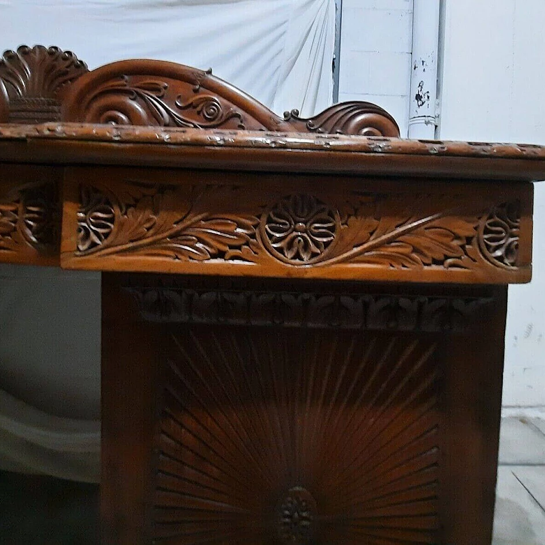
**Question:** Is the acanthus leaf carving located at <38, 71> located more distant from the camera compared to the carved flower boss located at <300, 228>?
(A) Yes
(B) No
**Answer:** A

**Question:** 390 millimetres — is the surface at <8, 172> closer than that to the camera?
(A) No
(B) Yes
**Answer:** A

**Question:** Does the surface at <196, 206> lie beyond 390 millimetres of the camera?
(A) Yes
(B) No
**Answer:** A

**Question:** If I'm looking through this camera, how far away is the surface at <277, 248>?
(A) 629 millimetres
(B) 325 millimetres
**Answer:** A

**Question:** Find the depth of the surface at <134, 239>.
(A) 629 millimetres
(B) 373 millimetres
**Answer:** A

